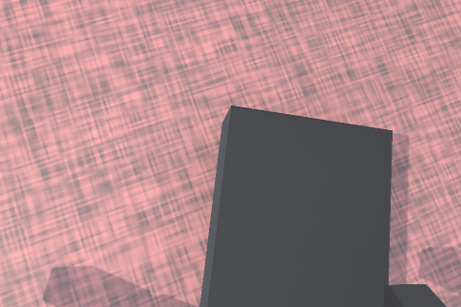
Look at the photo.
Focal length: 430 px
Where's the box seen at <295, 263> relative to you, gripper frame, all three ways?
0.031 m right, 0.003 m up and 0.019 m forward, relative to the hand.
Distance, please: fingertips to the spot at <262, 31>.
Around 0.107 m, I'd say.
